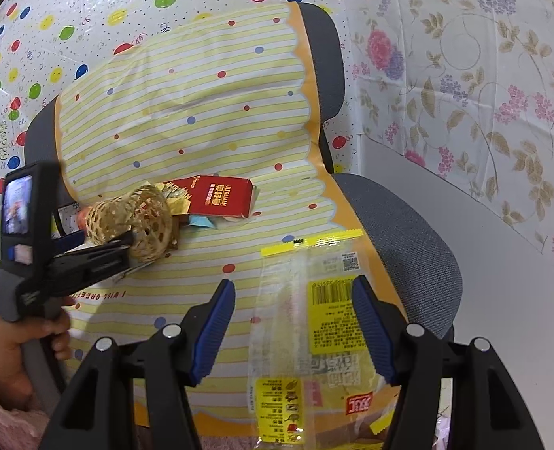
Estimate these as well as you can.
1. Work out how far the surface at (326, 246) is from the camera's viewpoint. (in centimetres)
Around 23.2 centimetres.
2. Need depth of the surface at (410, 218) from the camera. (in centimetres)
Around 26.0 centimetres.
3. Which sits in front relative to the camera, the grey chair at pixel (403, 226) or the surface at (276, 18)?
The grey chair at pixel (403, 226).
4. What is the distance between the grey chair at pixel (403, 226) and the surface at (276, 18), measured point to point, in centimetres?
Around 40.6 centimetres.
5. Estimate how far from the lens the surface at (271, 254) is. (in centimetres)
Around 25.5 centimetres.
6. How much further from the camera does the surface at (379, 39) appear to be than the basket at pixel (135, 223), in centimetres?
Around 17.6 centimetres.
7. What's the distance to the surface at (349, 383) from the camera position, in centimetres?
Around 13.9 centimetres.
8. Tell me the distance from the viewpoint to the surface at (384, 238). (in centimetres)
Around 24.4 centimetres.
